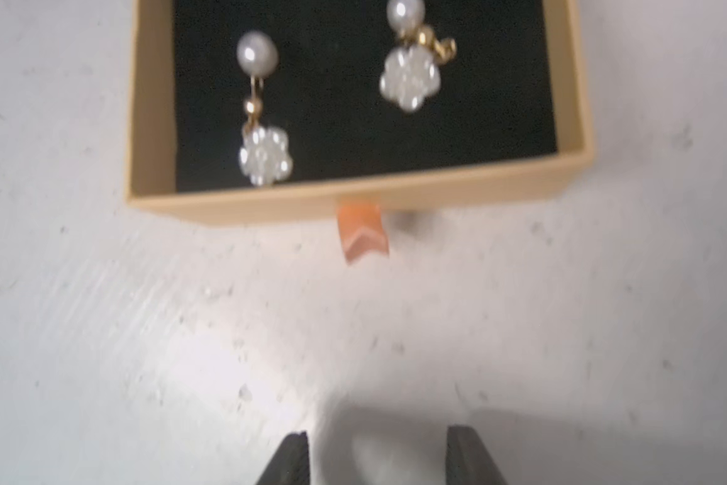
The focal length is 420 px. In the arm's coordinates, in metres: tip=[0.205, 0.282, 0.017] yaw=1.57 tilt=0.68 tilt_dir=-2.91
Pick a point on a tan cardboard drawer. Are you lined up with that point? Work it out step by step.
Tan cardboard drawer: pixel (573, 44)
Spot straight below the gripper: (354, 435)
Gap right in the image ≈ 0.046 m
Gap up in the image ≈ 0.075 m
Image right, in the arm's axes = (cos(yaw), sin(yaw)) = (cos(1.57), sin(1.57)) = (0.001, 1.000)
Image up, in the arm's axes = (-sin(yaw), cos(yaw)) = (-1.000, 0.001)
Move = gap right × image right + gap up × image up = 0.046 × (0.001, 1.000) + 0.075 × (-1.000, 0.001) = (-0.075, 0.046) m
Target = tip + move = (0.205, 0.282) + (-0.075, 0.046) = (0.130, 0.328) m
Distance to move = √((-0.075)² + 0.046²) = 0.088 m
Lined up (within 0.02 m)? 0.088 ≥ 0.02, so no
